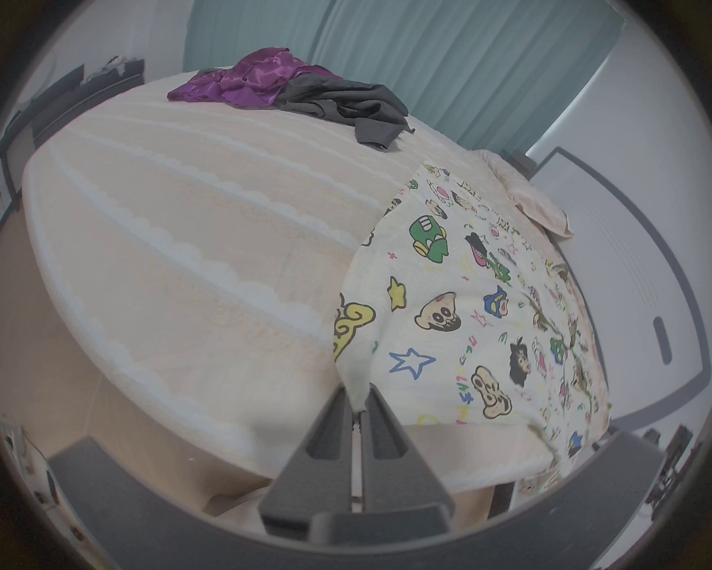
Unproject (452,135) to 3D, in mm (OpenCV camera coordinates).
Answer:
(724, -1125, 1118)

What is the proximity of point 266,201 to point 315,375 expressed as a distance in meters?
0.14

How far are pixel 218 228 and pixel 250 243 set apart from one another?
2.9cm

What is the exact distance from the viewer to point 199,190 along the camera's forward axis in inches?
4.96

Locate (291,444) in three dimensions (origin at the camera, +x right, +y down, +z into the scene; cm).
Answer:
(-3.3, 8.2, 7.9)

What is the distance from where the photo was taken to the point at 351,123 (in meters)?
0.32

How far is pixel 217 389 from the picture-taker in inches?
3.04

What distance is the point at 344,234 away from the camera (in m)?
0.16

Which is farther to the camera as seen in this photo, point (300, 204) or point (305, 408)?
point (300, 204)

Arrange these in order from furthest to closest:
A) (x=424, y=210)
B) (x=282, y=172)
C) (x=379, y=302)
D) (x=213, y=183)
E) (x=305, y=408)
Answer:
1. (x=424, y=210)
2. (x=282, y=172)
3. (x=213, y=183)
4. (x=379, y=302)
5. (x=305, y=408)

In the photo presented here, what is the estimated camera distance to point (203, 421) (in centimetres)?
7.0

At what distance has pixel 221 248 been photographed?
0.364ft

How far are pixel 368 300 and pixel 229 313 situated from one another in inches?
3.17

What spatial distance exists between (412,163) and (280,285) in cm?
34.8

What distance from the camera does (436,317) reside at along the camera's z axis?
0.13 m

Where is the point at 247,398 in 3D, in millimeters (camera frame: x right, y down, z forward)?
(-55, 58, 81)

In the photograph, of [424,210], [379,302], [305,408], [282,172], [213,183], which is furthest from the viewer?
[424,210]

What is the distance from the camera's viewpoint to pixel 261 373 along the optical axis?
89mm

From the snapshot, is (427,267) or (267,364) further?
(427,267)

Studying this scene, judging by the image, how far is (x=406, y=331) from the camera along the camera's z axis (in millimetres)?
114

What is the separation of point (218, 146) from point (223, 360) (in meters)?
0.23

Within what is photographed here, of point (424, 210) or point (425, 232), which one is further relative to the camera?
point (424, 210)
